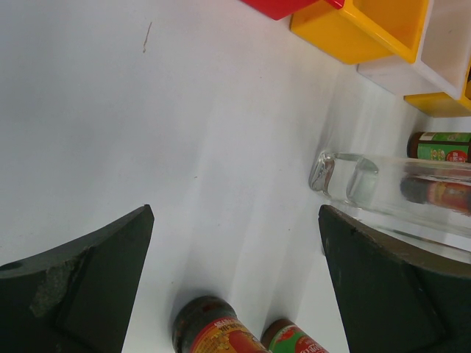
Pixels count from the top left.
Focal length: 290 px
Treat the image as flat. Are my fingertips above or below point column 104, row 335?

Above.

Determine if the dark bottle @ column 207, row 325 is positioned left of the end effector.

Yes.

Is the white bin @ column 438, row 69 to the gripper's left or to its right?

right

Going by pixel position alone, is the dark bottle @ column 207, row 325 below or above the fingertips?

Below.

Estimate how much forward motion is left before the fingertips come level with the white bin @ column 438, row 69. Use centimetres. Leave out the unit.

26.1

